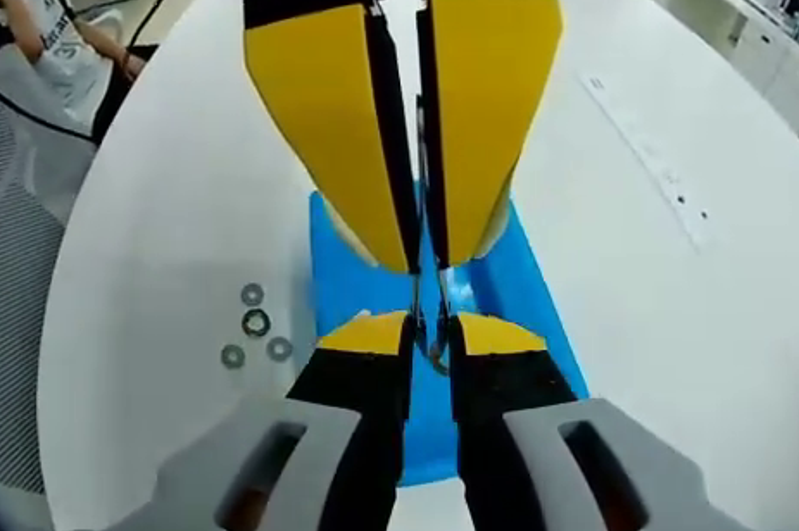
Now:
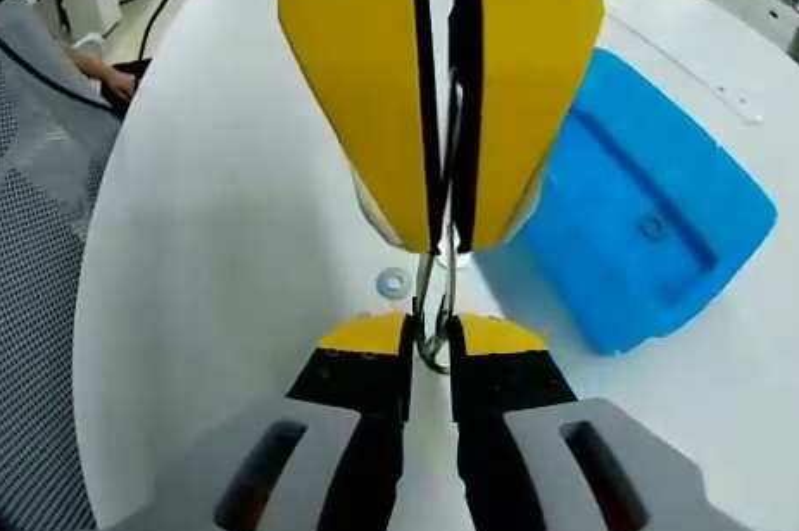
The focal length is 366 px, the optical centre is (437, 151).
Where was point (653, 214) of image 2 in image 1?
hidden
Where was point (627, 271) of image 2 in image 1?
[424, 409]
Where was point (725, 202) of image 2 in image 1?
hidden
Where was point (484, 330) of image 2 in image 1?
on the gripper
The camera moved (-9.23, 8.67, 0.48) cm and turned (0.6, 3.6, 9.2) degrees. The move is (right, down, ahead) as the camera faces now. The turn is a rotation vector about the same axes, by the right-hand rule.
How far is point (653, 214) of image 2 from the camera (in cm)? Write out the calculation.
In image 1: hidden, so can't triangulate
Depth by eye: about 19.2 cm
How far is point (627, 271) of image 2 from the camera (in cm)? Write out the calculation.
In image 1: (424, 409)
Lens distortion: too large to triangulate
Depth by eye: about 16.4 cm
